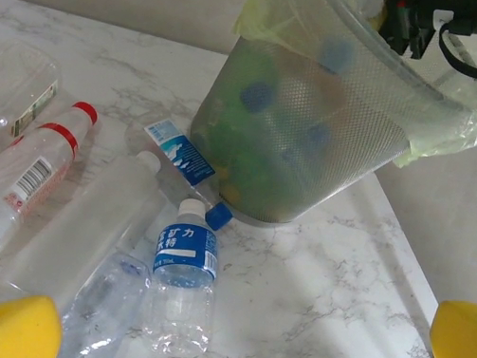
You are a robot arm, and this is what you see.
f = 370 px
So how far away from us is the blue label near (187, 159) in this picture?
Approximately 16.9 in.

